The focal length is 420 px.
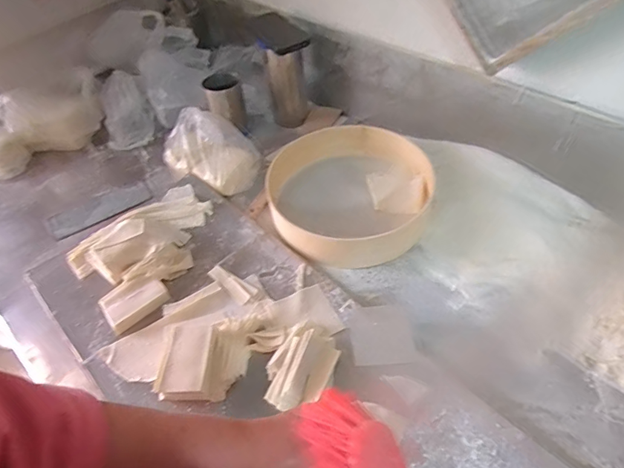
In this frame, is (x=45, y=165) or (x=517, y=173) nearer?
(x=517, y=173)

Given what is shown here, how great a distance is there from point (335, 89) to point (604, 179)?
578mm

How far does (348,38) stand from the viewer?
0.870 meters

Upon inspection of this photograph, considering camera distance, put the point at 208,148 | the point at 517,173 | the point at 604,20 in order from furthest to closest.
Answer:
the point at 208,148 → the point at 517,173 → the point at 604,20

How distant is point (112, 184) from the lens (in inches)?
34.73

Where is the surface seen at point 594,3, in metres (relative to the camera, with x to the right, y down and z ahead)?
(0.335, -0.273, 0.494)

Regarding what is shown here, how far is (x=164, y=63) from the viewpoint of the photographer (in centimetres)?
103.4

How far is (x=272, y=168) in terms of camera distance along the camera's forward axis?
831 millimetres

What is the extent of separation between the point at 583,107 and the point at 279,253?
527mm

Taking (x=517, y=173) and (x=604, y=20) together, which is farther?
(x=517, y=173)

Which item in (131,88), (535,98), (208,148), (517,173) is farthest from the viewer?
(131,88)

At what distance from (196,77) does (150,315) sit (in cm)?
55.8

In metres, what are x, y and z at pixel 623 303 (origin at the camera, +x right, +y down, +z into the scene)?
(0.443, 0.099, 0.592)

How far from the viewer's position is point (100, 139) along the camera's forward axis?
3.192ft

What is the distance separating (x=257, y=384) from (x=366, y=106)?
65.8 cm

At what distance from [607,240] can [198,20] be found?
113.5 centimetres

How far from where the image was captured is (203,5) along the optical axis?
1.135m

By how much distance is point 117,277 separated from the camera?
680 mm

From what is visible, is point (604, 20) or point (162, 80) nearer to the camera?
point (604, 20)

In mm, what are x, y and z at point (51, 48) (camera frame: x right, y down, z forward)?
(-586, -416, 933)

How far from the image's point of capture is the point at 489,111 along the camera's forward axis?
2.427 feet

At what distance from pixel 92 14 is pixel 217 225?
1.976 feet

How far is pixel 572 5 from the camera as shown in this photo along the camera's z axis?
0.518 metres
